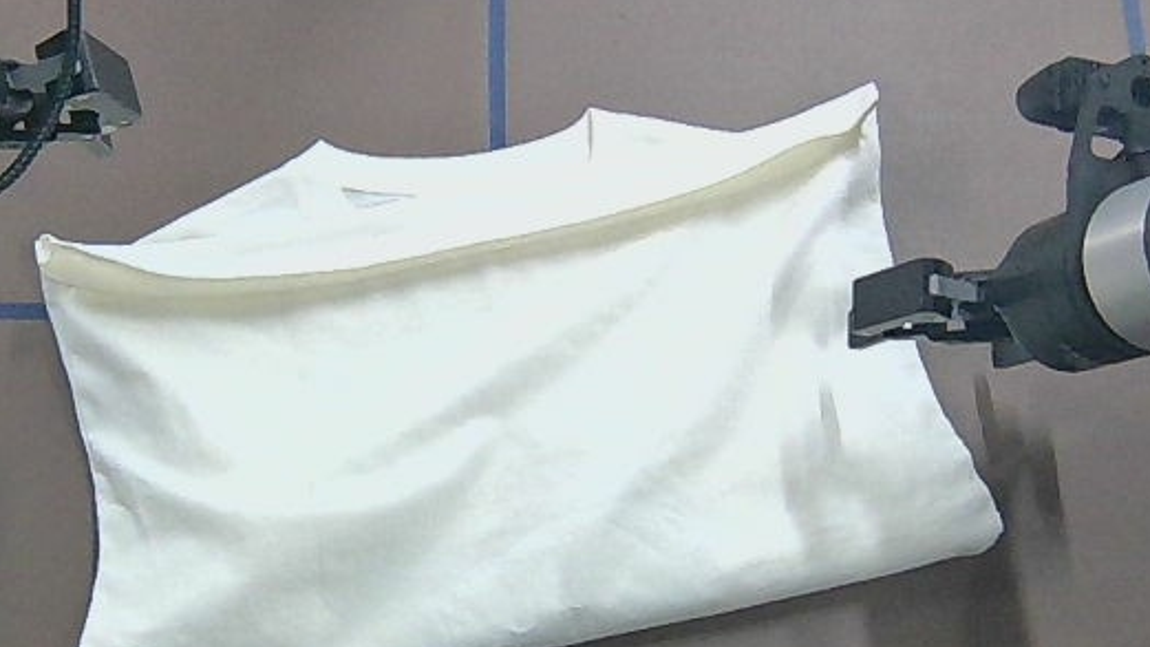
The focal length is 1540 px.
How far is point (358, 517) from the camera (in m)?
0.824
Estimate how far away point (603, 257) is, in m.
0.897
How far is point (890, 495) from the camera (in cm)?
83.1
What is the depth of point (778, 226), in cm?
89.3
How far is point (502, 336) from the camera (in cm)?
87.6
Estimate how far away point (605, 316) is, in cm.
88.9
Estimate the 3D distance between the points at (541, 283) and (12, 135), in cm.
33.8
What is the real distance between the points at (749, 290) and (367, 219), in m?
0.224
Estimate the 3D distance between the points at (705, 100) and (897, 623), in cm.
34.8
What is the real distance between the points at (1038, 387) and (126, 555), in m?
0.521
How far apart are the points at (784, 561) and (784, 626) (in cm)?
3.7
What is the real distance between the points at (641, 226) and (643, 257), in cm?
2.3
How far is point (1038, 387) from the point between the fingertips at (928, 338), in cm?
8.7
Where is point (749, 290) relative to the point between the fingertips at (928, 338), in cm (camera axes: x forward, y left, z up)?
3.0, 9.4, 3.1
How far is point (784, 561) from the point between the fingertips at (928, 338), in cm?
15.0
